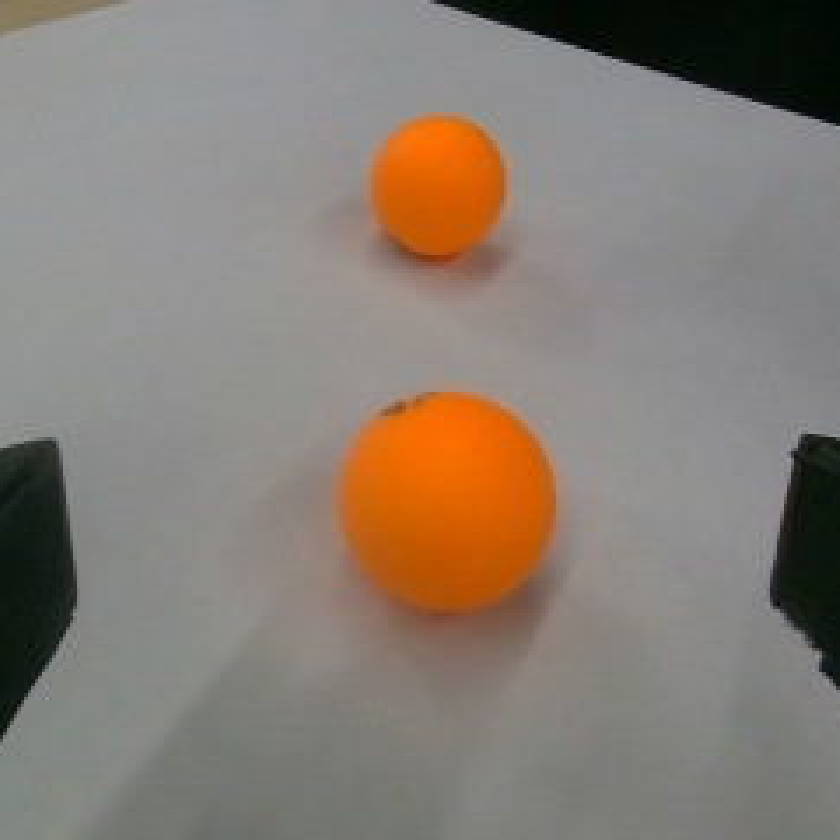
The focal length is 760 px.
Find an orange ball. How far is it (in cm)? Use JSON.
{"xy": [446, 502], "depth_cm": 12.5}
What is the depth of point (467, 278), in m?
0.230
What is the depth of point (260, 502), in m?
0.165
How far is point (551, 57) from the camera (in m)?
0.365
